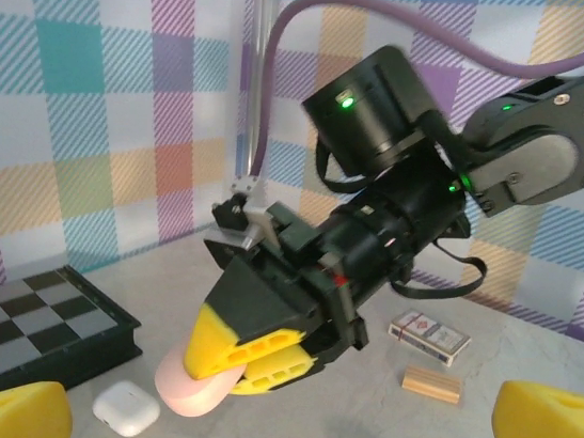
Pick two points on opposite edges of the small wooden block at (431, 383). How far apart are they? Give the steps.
Real size ≈ 6.0 cm
Endpoints: (405, 375), (461, 393)
Apparent size = √((461 - 405)² + (393 - 375)²) = 59 px
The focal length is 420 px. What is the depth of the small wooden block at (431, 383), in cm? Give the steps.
Depth = focal length · real size / apparent size = 420 · 6.0 / 59 = 42.7 cm
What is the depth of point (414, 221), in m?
0.256
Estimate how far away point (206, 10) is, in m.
0.711
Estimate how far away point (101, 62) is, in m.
0.590
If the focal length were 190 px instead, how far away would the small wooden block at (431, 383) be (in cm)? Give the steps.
Depth = focal length · real size / apparent size = 190 · 6.0 / 59 = 19.3 cm
